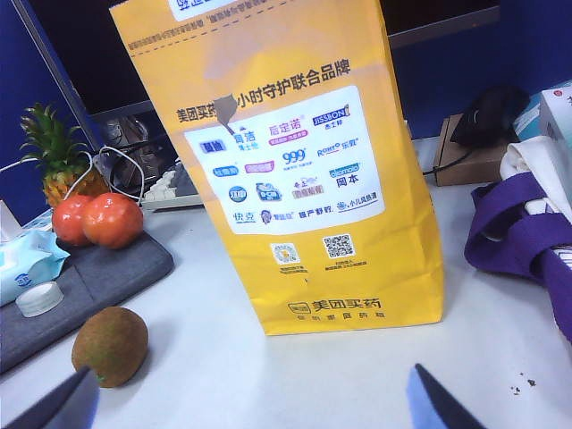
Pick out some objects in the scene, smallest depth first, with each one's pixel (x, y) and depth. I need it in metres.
yellow paper bag: [285, 119], 0.243 m
purple strap: [502, 237], 0.345 m
brown kiwi fruit: [113, 342], 0.353 m
brown cardboard box: [483, 165], 0.477 m
blue wet wipes pack: [526, 126], 0.478 m
white round cap: [41, 298], 0.485 m
black computer mouse: [488, 121], 0.491 m
dark gray tray: [92, 279], 0.520 m
red tomato: [113, 221], 0.539 m
blue wet wipes pack: [34, 257], 0.546 m
red tomato: [66, 217], 0.596 m
computer monitor: [83, 37], 0.605 m
pineapple: [60, 156], 0.683 m
white box: [10, 229], 0.732 m

